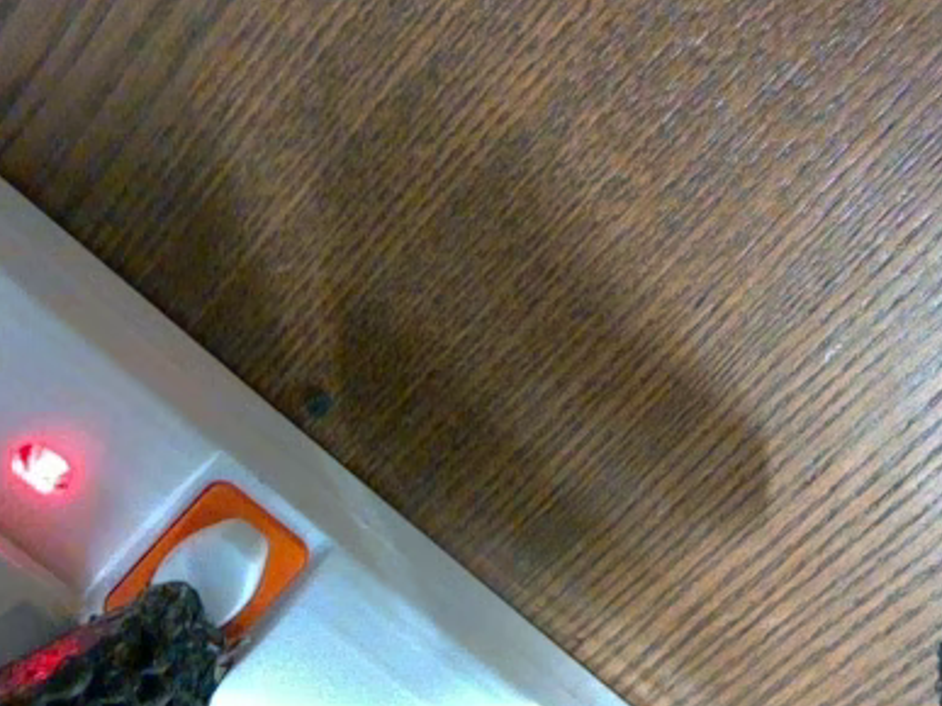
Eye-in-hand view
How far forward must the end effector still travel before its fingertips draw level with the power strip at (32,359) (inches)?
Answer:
0.5 in
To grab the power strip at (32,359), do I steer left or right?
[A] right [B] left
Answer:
[B]
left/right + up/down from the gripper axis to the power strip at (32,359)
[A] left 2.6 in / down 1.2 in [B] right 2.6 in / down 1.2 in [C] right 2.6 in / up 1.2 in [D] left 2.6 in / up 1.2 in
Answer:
[D]
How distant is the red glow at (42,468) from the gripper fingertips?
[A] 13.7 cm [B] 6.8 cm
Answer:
[B]
